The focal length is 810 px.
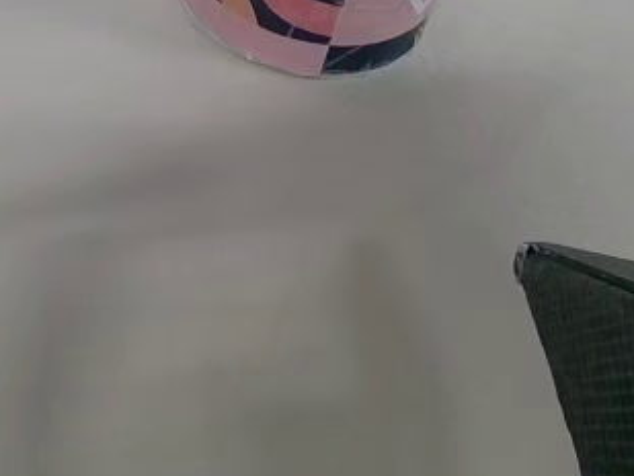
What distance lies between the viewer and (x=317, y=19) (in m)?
0.174

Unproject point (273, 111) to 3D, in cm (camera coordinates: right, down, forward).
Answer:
(-1.0, -2.8, 17.9)

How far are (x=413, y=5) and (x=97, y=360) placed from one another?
0.343 ft

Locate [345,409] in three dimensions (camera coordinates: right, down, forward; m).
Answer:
(0.005, 0.029, 0.140)

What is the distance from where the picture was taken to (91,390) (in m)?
0.127

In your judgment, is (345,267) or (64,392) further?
(345,267)

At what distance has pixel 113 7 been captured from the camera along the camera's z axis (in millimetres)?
187

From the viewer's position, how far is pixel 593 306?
0.092 metres

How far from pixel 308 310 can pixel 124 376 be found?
0.036 metres

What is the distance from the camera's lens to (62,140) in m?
0.158

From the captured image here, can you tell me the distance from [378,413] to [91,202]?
0.214 ft

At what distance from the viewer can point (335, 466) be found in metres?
0.134

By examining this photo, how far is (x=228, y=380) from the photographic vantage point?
13.7 centimetres

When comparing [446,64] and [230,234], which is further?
[446,64]

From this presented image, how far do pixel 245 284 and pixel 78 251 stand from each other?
31 millimetres

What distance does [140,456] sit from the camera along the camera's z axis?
12.4cm

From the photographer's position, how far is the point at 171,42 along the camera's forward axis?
0.185m

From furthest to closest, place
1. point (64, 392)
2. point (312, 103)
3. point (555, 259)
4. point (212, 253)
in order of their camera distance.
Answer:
point (312, 103), point (212, 253), point (64, 392), point (555, 259)

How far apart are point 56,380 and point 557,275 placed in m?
0.077

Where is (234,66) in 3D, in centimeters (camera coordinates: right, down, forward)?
(-1.9, -4.0, 18.5)

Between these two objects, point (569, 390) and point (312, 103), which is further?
point (312, 103)

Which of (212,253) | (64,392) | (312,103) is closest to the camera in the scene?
(64,392)

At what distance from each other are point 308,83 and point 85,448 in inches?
4.00
